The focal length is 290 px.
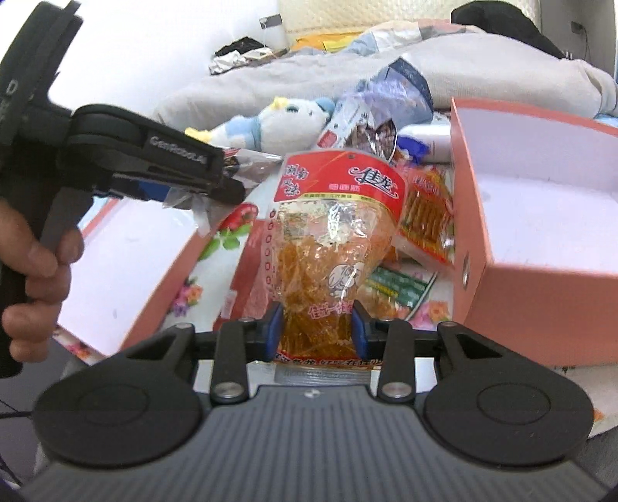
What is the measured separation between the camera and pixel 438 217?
29.6 centimetres

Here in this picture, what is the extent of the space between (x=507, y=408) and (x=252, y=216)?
0.38 meters

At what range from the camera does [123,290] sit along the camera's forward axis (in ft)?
1.08

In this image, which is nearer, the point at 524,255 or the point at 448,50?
the point at 524,255

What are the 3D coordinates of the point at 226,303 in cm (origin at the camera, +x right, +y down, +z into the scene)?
(-8.5, 6.3, 26.6)

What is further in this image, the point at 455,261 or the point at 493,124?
the point at 493,124

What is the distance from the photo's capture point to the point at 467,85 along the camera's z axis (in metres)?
0.51

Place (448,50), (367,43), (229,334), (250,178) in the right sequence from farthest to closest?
1. (367,43)
2. (448,50)
3. (250,178)
4. (229,334)

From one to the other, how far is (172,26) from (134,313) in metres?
1.77

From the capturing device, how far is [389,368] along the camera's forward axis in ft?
0.22

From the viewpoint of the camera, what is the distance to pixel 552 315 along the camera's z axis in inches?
4.76

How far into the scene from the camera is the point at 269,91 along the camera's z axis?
63.8 cm

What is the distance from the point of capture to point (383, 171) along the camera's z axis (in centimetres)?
17.5

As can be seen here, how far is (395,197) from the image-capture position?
0.563ft

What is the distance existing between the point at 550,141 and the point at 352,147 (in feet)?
0.98

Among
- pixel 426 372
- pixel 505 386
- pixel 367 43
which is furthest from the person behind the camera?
pixel 367 43

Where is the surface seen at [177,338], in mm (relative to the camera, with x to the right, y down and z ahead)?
(-42, 30, 77)

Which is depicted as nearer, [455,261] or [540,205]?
[455,261]

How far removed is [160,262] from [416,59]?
76.8 cm

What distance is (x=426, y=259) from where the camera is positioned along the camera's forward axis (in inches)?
9.63

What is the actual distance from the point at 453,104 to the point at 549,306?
278 millimetres

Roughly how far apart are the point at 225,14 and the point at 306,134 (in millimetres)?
2100

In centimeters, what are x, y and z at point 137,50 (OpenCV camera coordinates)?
(-92.1, -99.0, 104.4)
